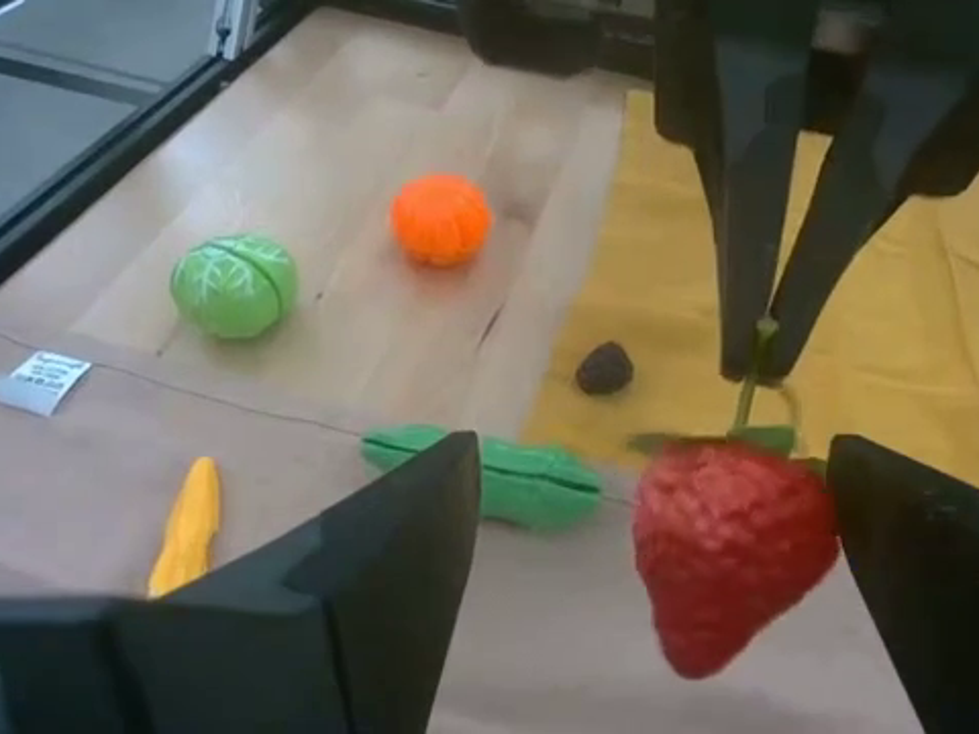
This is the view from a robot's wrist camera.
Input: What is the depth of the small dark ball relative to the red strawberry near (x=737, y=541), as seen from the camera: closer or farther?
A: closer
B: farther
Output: B
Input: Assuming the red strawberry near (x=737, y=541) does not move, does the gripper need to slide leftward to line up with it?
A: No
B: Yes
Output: A
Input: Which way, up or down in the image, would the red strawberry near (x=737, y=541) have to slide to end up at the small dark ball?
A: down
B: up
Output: B
